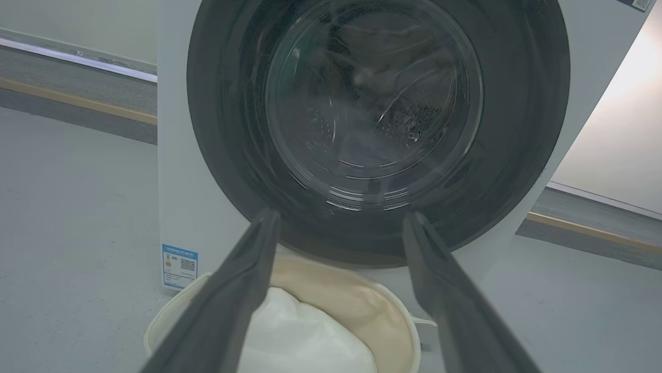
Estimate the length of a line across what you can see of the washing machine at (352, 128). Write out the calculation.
True size ≈ 59.4 cm
Opposite edges: (158, 128), (581, 128)
Size in pixels = 581 - 158 = 423 px
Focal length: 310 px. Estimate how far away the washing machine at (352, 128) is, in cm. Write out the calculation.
Depth = focal length * true size / size in pixels = 310 * 59.4 / 423 = 43.5 cm
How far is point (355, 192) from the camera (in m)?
0.493
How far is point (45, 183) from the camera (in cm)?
77.8
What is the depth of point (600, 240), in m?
1.145
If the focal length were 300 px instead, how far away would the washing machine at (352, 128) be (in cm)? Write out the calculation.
Depth = focal length * true size / size in pixels = 300 * 59.4 / 423 = 42.1 cm
